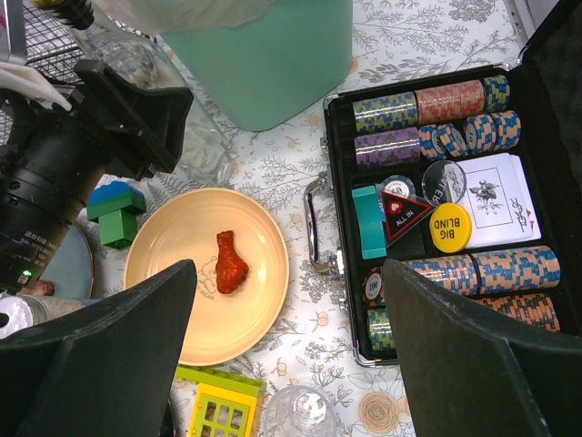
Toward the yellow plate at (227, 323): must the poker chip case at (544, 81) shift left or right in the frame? left
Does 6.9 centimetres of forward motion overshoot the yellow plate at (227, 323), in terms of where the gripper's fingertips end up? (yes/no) no
